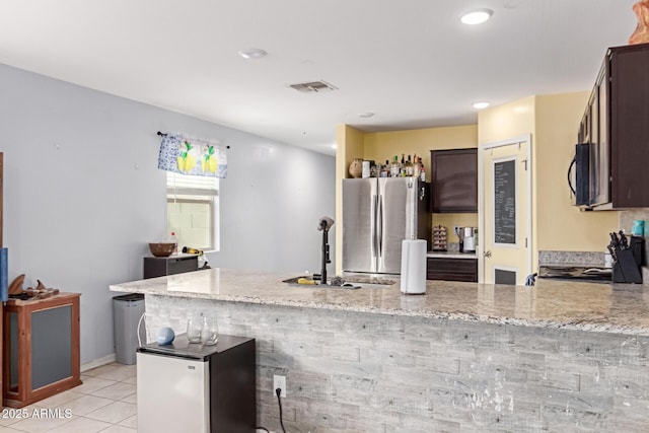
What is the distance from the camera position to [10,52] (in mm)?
3457

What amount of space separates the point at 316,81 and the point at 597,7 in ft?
7.03

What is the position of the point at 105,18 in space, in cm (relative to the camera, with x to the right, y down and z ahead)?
(-128, -116, 284)

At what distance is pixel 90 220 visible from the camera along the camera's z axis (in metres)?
4.40

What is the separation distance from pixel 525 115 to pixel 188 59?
3.17 meters

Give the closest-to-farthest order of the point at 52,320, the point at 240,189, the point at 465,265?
the point at 52,320, the point at 465,265, the point at 240,189

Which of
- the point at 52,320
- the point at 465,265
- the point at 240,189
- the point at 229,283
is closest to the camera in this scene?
the point at 229,283

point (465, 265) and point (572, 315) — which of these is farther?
point (465, 265)

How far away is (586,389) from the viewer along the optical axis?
2.14 m

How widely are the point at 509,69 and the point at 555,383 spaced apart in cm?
254

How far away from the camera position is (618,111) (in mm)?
2090

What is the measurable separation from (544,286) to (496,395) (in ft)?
2.54

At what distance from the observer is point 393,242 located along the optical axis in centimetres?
565

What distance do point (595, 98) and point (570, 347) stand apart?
1375 millimetres

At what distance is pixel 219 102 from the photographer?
4922 millimetres

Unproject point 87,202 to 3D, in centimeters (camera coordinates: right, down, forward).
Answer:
(-214, -13, 438)

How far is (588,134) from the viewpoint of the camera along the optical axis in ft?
10.3

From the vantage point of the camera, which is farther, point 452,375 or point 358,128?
point 358,128

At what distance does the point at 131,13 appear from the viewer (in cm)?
276

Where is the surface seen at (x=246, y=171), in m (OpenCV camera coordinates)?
(-1.07, -0.62, 6.69)

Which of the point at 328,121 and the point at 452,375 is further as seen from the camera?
the point at 328,121

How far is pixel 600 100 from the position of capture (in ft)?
7.86

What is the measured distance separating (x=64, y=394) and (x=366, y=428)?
8.35 feet
